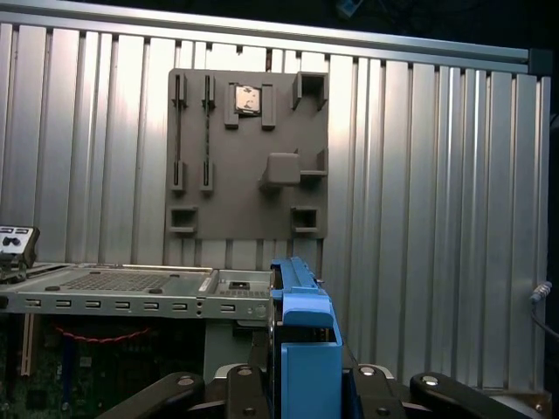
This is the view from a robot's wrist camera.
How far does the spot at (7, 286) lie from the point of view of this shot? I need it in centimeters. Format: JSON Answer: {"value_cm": 27.8}
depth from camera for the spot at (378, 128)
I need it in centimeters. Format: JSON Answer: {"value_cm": 48.0}
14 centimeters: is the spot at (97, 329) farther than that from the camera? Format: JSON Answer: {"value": true}
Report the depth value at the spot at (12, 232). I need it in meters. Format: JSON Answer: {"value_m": 0.305}
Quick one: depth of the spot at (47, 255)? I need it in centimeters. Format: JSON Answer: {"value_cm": 42.6}
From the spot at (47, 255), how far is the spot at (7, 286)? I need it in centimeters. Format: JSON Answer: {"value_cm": 16.4}
